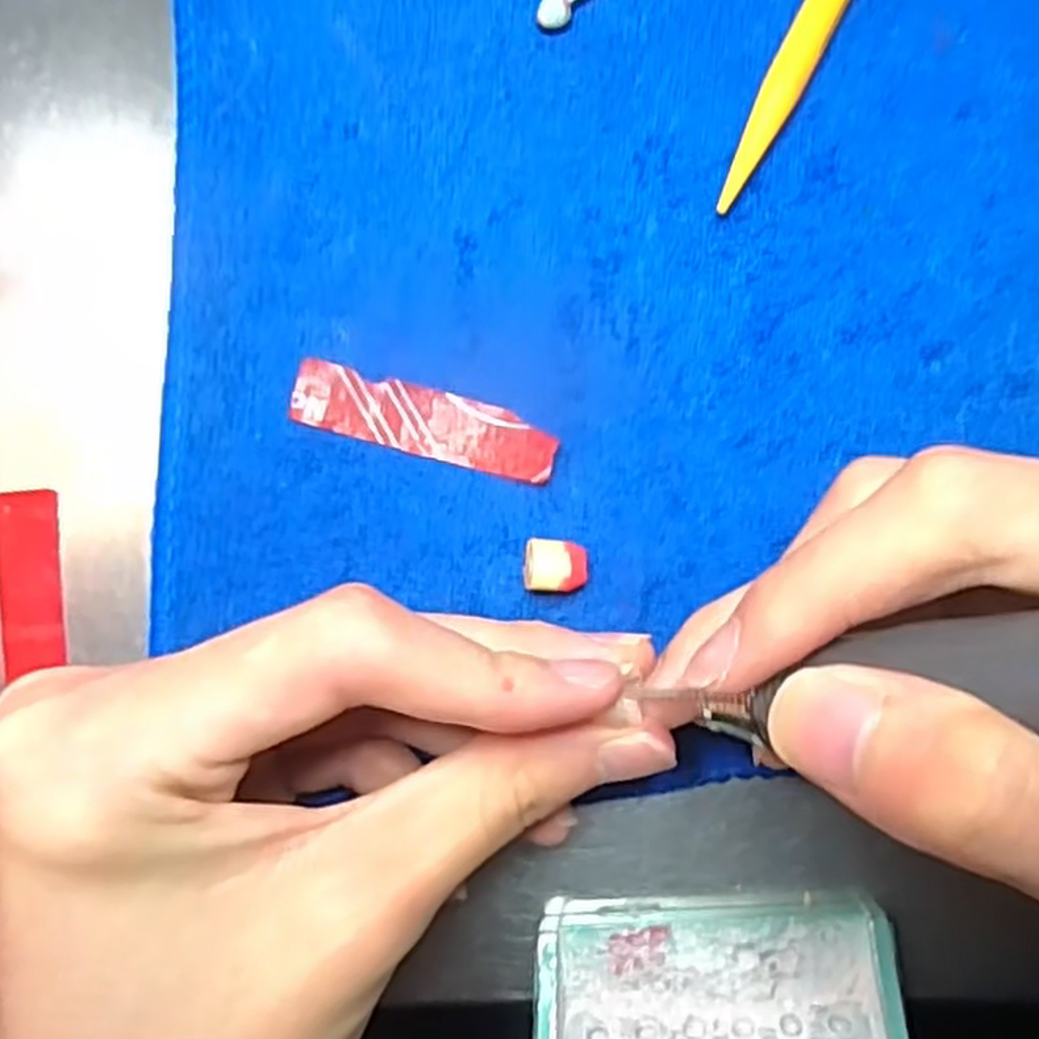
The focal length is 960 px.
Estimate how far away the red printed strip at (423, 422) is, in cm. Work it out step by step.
Edges: (293, 388), (556, 457)
Real span ~ 5.9 cm
Span in pixels = sqrt((556 - 293)**2 + (457 - 388)**2) = 272 px
Depth = focal length * real span / span in pixels = 960 * 5.9 / 272 = 20.8 cm
